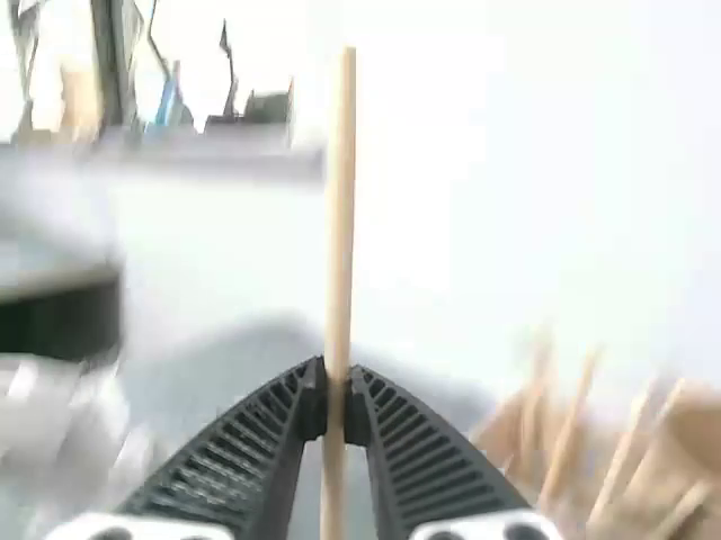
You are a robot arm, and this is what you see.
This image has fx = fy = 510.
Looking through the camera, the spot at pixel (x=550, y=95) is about 44.9 cm away.
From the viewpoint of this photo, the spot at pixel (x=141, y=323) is 109.5 cm away.
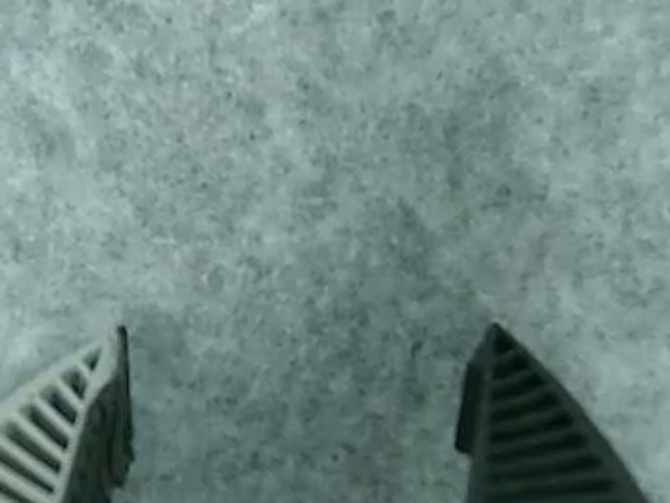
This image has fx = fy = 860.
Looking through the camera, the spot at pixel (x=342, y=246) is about 12.1 cm away.
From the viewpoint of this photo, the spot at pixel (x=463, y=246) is 12.8 cm away.
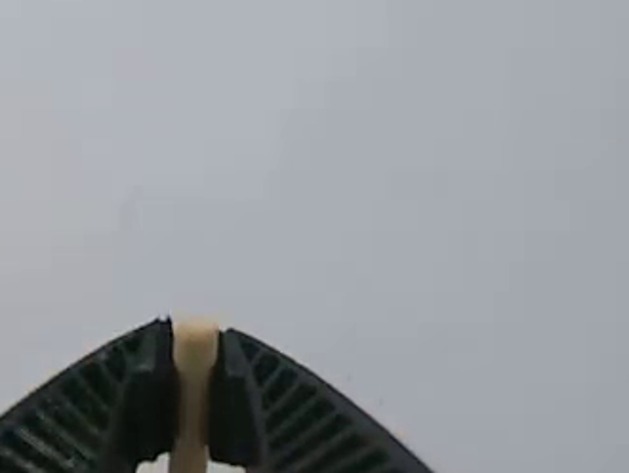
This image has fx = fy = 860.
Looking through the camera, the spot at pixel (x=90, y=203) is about 56.6 cm away.
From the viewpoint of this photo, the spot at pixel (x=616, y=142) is 43.7 cm away.
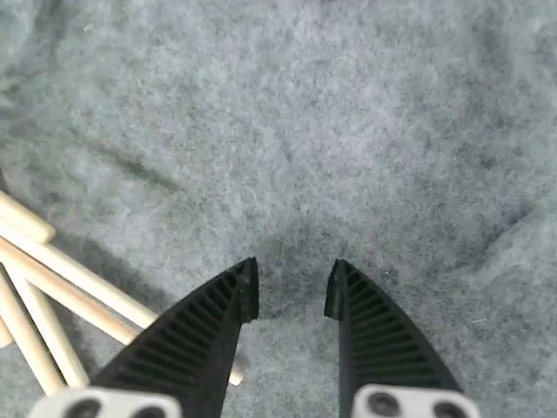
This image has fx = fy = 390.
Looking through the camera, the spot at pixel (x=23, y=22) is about 12.2 cm away.
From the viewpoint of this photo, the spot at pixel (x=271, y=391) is 13.5 cm away.
